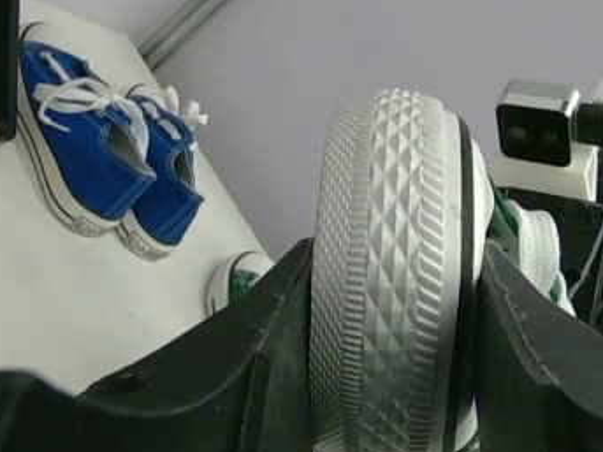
Would the NumPy slice img[:, img.shape[1] // 2:] include the placed blue shoe at <164, 211>?
=> no
After flipping this image so top swaps with bottom, is the placed blue shoe at <164, 211> on the right or left?
=> left
